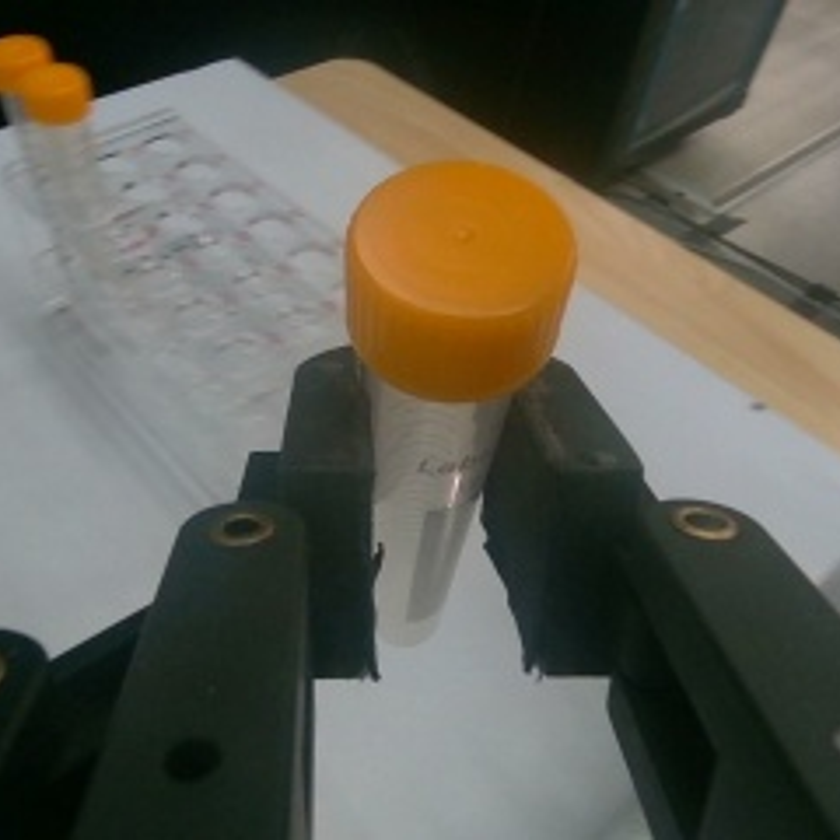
Suppose the smooth orange screw cap at pixel (57,82) and the orange-capped tube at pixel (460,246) switched positions. On which side of the orange-capped tube would the smooth orange screw cap at pixel (57,82) then be, right or left?
right
Would the centre of the photo get closer to the smooth orange screw cap at pixel (57,82) if the smooth orange screw cap at pixel (57,82) were nudged slightly rightward?
yes
Towing the smooth orange screw cap at pixel (57,82) and the orange-capped tube away from the lens together, is the smooth orange screw cap at pixel (57,82) the trailing one?
no
If this photo were flipped upside down, would the smooth orange screw cap at pixel (57,82) appear above the orange-capped tube?
no
If you spun the picture half a turn, which of the smooth orange screw cap at pixel (57,82) or the orange-capped tube would sit lower in the frame?
the smooth orange screw cap
Pulled directly away from the camera, would the orange-capped tube lead the way ahead of the smooth orange screw cap at pixel (57,82)?
no
